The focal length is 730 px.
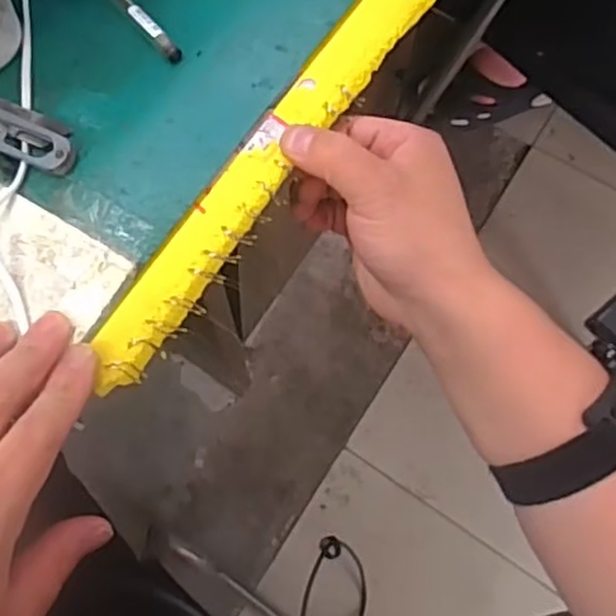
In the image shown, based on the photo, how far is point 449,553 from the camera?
3.284ft

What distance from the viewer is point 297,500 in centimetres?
102.7

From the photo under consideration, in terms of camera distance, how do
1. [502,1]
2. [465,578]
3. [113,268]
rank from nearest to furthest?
[113,268]
[502,1]
[465,578]

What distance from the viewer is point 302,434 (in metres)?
1.051

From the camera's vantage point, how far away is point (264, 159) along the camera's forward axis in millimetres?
356

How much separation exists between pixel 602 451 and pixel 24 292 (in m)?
0.272

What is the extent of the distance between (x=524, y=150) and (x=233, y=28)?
93.6cm

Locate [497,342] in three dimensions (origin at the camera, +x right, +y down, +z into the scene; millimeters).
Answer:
(88, 15, 358)

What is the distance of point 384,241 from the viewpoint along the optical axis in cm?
34.7

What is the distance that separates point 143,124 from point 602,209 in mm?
962

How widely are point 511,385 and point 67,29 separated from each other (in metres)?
0.302

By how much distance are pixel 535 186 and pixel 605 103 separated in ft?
1.462

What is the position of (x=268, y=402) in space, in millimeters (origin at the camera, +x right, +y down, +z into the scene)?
(-61, 132, 1061)

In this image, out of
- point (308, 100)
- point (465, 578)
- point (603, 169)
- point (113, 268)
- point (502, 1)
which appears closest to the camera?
point (113, 268)

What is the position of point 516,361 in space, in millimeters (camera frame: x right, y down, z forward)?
(96, 24, 358)

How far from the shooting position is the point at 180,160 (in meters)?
0.350

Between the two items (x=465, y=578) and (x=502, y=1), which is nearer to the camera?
(x=502, y=1)

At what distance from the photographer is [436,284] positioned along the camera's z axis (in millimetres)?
354

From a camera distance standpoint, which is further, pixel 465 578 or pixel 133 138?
pixel 465 578

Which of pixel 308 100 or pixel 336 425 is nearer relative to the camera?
pixel 308 100

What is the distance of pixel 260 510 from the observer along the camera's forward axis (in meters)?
1.022

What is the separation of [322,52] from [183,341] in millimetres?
752

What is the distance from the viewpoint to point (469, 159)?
1.203m
